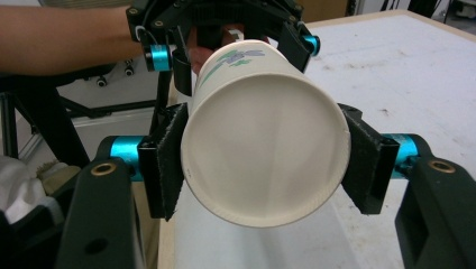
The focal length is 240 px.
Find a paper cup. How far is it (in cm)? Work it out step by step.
Position in the image: (266, 137)
Edge pixels: (203, 203), (310, 81)
Size in the image = sqrt((310 - 203)^2 + (203 - 81)^2) = 162 px
True size: about 5.5 cm
Depth = focal length * true size / size in the image = 240 * 5.5 / 162 = 8.1 cm
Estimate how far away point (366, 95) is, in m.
0.326
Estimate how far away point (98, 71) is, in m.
0.368
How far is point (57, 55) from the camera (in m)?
0.301
